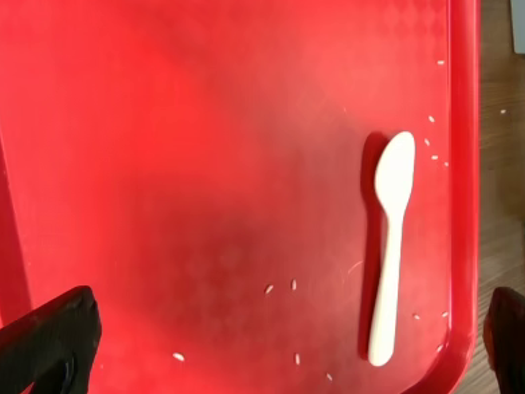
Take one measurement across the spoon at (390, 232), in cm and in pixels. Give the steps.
True size: about 15.6 cm
Edges: (381, 365), (397, 134)
Size in pixels = sqrt((397 - 381)^2 + (365 - 134)^2) = 232 px
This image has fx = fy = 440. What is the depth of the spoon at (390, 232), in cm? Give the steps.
Distance from the camera = focal length * true size / size in pixels = 440 * 15.6 / 232 = 29.6 cm
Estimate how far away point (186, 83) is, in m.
0.21
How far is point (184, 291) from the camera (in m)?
0.22
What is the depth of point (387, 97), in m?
0.28
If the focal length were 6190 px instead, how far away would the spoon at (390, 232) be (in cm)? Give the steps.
Distance from the camera = focal length * true size / size in pixels = 6190 * 15.6 / 232 = 416.2 cm
